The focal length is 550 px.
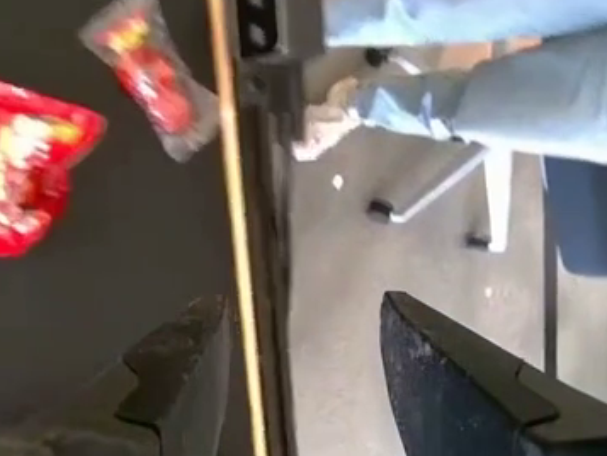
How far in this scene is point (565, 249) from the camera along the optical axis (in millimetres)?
1116

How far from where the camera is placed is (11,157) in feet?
0.732

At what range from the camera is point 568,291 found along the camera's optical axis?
1.992m

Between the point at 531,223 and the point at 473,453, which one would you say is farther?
the point at 531,223

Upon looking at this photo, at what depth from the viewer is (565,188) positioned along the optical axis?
1081 mm

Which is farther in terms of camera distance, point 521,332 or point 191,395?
point 521,332

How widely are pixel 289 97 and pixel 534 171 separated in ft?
5.538

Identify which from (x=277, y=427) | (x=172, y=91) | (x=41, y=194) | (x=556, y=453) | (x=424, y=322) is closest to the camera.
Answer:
(x=556, y=453)

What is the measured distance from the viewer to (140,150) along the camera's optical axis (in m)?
0.272

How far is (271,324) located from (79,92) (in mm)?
167

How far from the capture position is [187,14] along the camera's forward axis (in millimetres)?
278

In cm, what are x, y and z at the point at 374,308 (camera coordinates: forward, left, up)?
(147.8, -18.5, -21.3)

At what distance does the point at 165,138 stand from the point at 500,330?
1.712 metres

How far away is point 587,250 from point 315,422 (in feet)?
2.476

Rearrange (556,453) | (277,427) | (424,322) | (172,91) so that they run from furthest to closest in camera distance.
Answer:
(277,427) → (172,91) → (424,322) → (556,453)

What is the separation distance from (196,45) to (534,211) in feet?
5.677

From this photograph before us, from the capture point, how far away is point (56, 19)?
0.799 feet

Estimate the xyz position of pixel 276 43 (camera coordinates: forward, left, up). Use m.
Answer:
(0.259, 0.013, 0.087)

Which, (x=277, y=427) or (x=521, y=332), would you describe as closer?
(x=277, y=427)

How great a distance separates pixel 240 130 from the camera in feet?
0.990

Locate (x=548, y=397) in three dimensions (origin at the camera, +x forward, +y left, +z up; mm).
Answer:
(67, -29, -20)

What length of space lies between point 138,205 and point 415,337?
0.216 m

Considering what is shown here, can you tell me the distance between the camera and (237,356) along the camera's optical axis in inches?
12.50
